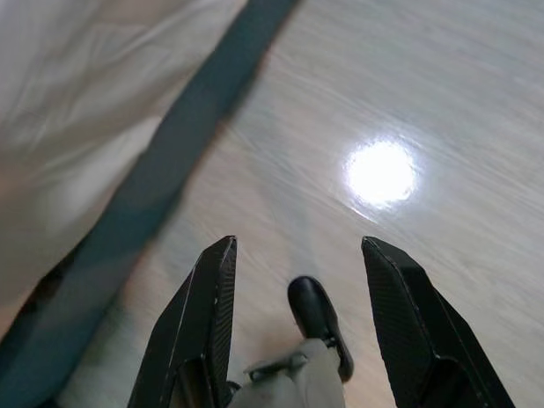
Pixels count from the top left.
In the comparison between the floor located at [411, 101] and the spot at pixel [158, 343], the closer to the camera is the spot at pixel [158, 343].
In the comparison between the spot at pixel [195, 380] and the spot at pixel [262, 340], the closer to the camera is the spot at pixel [195, 380].
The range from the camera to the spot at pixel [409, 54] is 65 centimeters.
